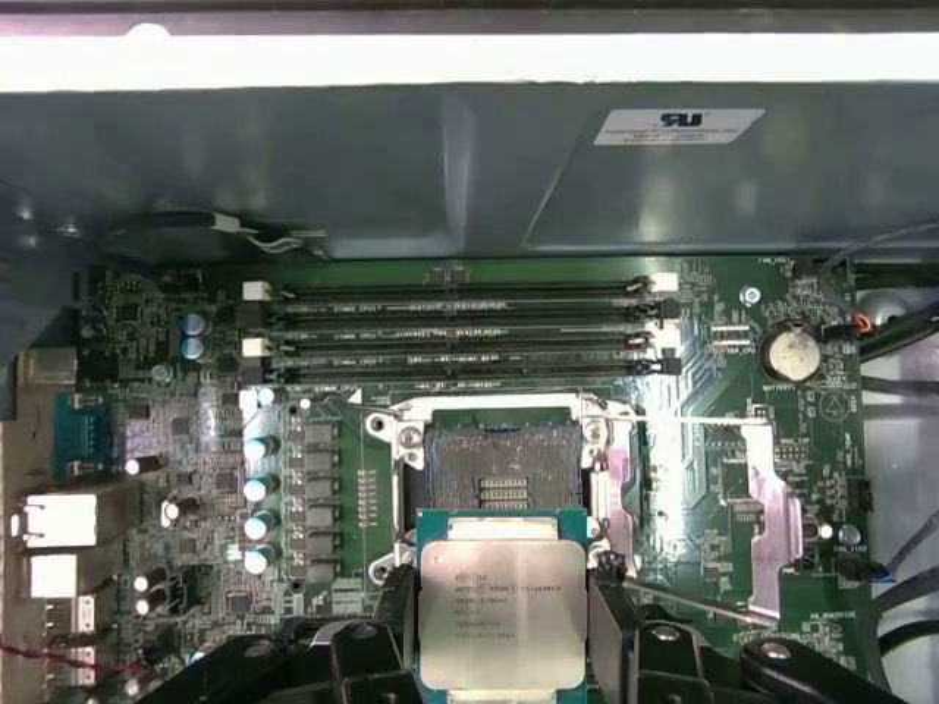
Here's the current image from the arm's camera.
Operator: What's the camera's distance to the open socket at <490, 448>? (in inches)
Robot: I'd estimate 8.7 in.
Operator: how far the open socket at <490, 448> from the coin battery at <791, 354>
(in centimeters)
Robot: Around 12.2 cm, point to point.
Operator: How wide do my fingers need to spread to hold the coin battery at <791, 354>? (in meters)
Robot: Probably around 0.024 m.
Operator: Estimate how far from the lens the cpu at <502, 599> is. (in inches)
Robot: Approximately 5.9 in.
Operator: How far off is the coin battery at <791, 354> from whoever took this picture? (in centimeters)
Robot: About 22.3 cm.
